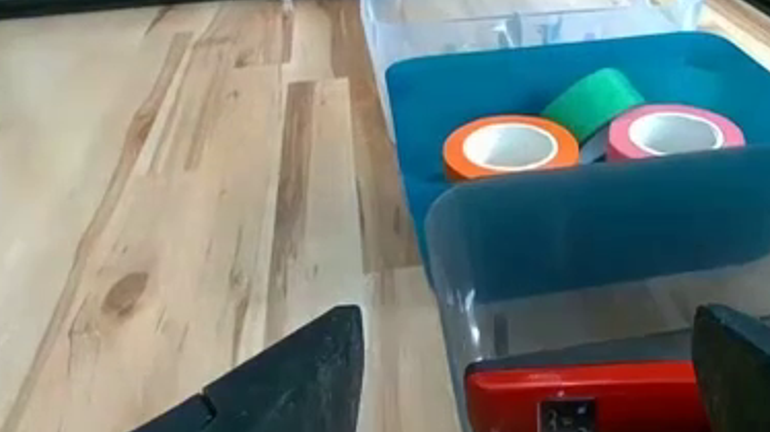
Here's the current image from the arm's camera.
Prompt: What's the distance from my viewpoint to the blue bin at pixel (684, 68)? Answer in a sentence.
Response: Along the camera's viewing axis, the blue bin is 0.370 metres out.

Prompt: how much do i slide the jaws over and up or down so they're lined up on the blue bin
Answer in a sentence.
Response: To face the blue bin head-on, the hand should translate 0.105 metres to the right and 0.002 metres up.

